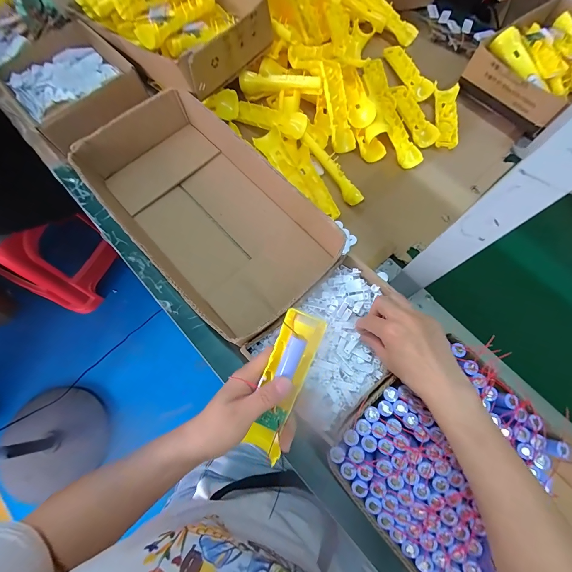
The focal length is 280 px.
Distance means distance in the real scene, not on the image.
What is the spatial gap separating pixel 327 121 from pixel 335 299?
0.38 m

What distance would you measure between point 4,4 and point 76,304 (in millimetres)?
970

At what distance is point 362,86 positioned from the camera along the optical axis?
0.56 meters

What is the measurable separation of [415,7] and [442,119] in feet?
1.35

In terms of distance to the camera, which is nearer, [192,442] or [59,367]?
[192,442]

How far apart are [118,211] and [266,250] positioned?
24.3 cm

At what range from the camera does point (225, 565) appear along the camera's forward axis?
0.759 feet

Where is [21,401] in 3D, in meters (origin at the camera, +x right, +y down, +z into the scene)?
(-1.088, 0.475, 1.166)

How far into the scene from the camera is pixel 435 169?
1.899ft

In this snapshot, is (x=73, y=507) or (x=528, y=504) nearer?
(x=528, y=504)

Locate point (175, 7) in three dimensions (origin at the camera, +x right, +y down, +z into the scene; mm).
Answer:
(-194, -486, 496)

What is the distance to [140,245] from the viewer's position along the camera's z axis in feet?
1.35

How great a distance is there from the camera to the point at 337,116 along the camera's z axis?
0.54 m

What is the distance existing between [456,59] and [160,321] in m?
1.18

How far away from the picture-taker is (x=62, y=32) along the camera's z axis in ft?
1.94

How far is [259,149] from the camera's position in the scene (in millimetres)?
522

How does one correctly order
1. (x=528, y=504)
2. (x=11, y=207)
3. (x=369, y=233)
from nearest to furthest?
(x=528, y=504) → (x=369, y=233) → (x=11, y=207)

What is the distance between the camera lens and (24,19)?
2.023 feet

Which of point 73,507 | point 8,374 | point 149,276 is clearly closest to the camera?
point 73,507

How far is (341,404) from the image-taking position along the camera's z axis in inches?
14.80

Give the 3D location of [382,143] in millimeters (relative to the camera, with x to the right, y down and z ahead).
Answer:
(190, -281, 558)

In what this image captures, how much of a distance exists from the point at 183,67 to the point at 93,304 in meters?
1.09

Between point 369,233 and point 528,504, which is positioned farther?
point 369,233
